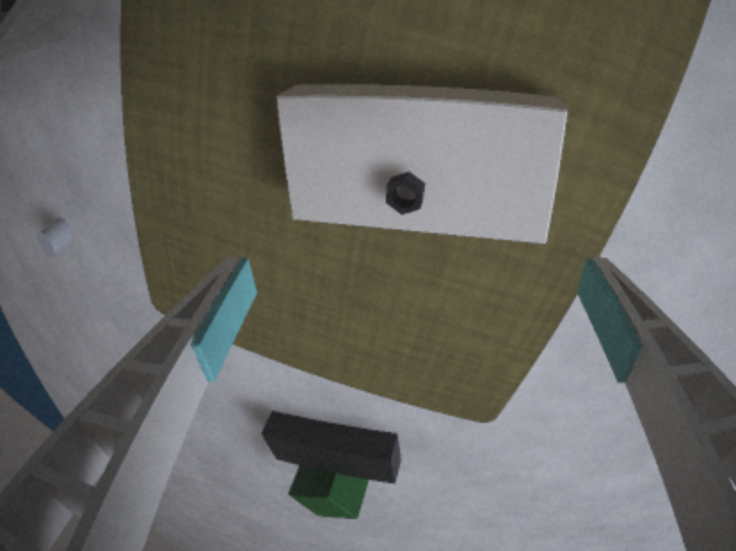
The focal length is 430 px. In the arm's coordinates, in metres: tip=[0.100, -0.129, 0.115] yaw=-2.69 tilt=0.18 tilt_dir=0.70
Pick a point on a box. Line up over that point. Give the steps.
Box: at (432, 139)
Going straight down, the gripper lands at: (448, 165)
Offset right in the image ≈ -0.005 m
Offset up in the image ≈ 0.009 m
Image right, in the arm's axes = (cos(yaw), sin(yaw)) = (cos(-2.69), sin(-2.69)) = (-0.900, -0.436)
Image up, in the arm's axes = (-sin(yaw), cos(yaw)) = (0.436, -0.900)
Move = offset right * image right + offset up * image up = -0.005 * (-0.900, -0.436) + 0.009 * (0.436, -0.900) = (0.008, -0.006) m
Target = tip + move = (0.100, -0.129) + (0.008, -0.006) = (0.108, -0.135) m
Distance to move = sqrt(0.008^2 + (-0.006)^2) = 0.010 m
Lined up already (within 0.02 m)? 0.010 < 0.02, so yes
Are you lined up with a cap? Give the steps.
Cap: at (56, 237)
Going straight down, the gripper lands at: (448, 165)
Offset right in the image ≈ -0.271 m
Offset up in the image ≈ -0.065 m
Image right, in the arm's axes = (cos(yaw), sin(yaw)) = (cos(-2.69), sin(-2.69)) = (-0.900, -0.436)
Image up, in the arm's axes = (-sin(yaw), cos(yaw)) = (0.436, -0.900)
Move = offset right * image right + offset up * image up = -0.271 * (-0.900, -0.436) + (-0.065) * (0.436, -0.900) = (0.216, 0.177) m
Target = tip + move = (0.100, -0.129) + (0.216, 0.177) = (0.316, 0.048) m
Distance to move = sqrt(0.216^2 + 0.177^2) = 0.279 m
Lined up (within 0.02 m)? 0.279 >= 0.02, so no
